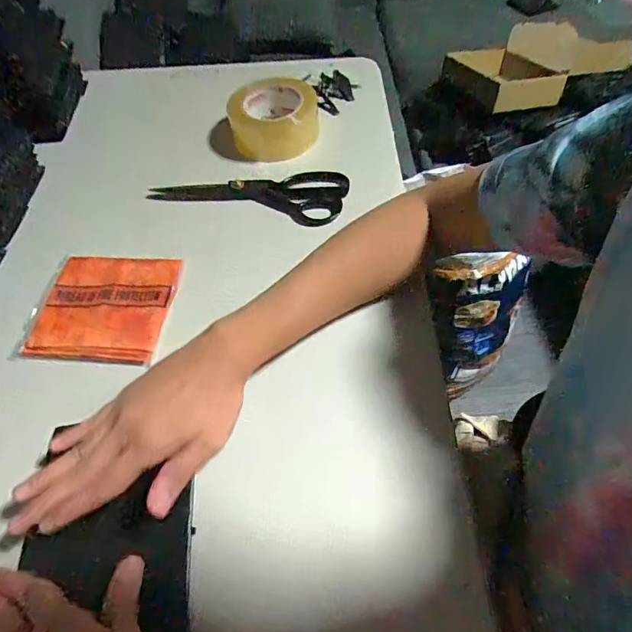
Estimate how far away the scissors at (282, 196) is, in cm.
53.6
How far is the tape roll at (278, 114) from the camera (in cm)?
58.1
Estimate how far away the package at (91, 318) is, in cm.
44.7
